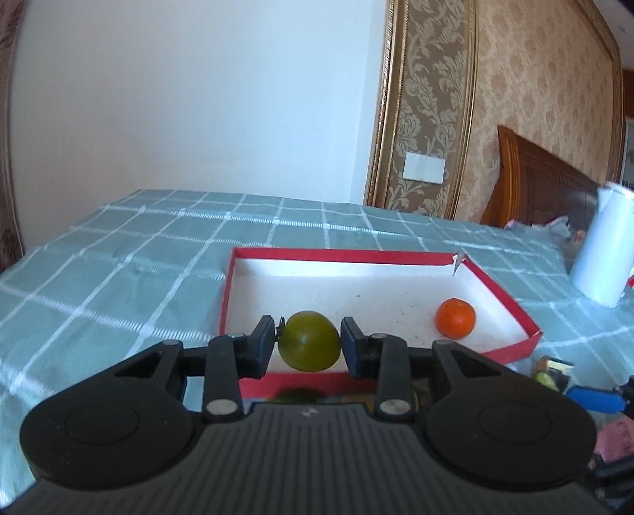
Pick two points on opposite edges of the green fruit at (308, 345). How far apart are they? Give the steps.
Actual span ≈ 3.3 cm
Edges: (307, 310), (309, 372)
Apparent span = √((309 − 307)² + (372 − 310)²) = 62 px
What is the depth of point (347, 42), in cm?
75.8
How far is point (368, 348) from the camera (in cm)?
10.3
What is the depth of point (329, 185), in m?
0.946
